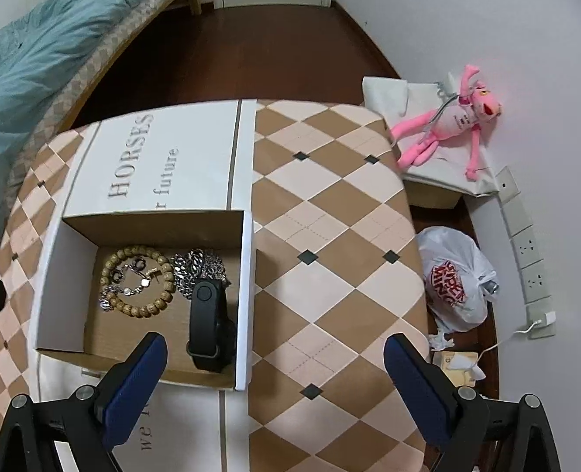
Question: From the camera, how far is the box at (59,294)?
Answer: about 6.6 inches

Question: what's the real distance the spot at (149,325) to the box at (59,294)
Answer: about 3.6 inches

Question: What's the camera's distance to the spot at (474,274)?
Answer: about 21.3 inches

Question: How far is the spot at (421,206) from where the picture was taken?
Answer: about 28.6 inches

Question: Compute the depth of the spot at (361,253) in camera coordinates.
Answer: about 9.9 inches

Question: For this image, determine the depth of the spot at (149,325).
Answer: about 8.2 inches

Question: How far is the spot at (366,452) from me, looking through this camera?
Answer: about 6.8 inches

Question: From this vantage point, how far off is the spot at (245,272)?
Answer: about 6.5 inches

